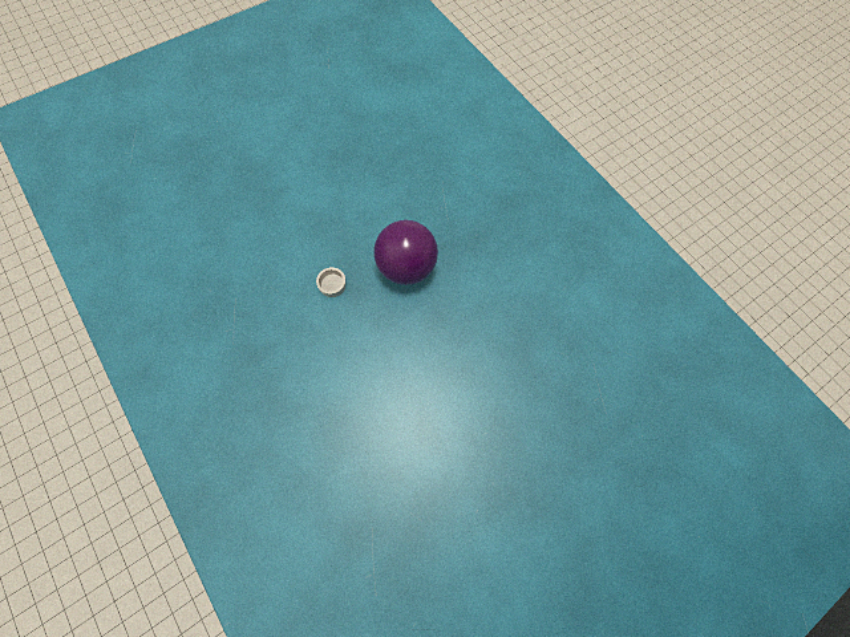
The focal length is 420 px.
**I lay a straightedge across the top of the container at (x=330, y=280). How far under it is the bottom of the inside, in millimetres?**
About 10 mm

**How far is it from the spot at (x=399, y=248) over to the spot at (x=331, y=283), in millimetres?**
About 96 mm

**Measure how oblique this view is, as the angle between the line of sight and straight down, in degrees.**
About 20 degrees

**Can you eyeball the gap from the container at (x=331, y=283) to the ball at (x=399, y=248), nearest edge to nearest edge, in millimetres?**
About 37 mm

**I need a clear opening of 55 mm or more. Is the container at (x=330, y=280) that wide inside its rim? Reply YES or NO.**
NO

